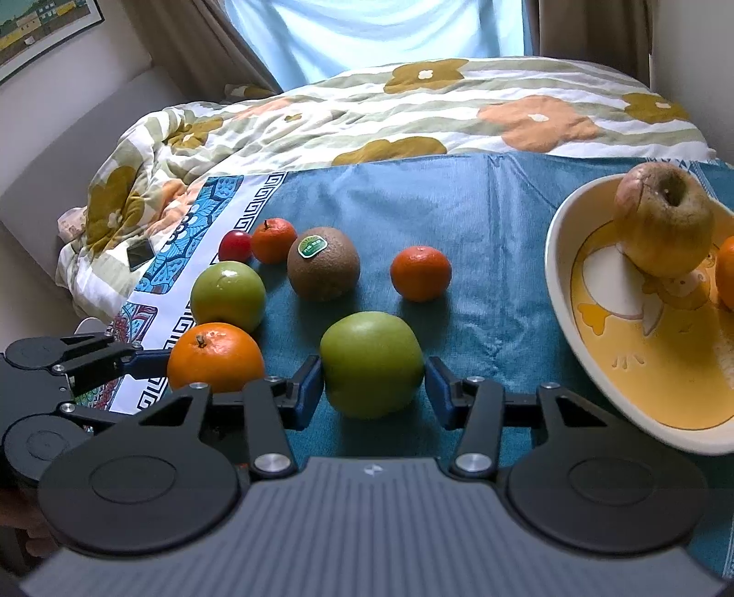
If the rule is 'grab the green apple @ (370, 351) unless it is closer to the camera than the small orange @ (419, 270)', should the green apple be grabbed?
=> no
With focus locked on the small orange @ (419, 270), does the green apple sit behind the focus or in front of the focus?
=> in front of the focus
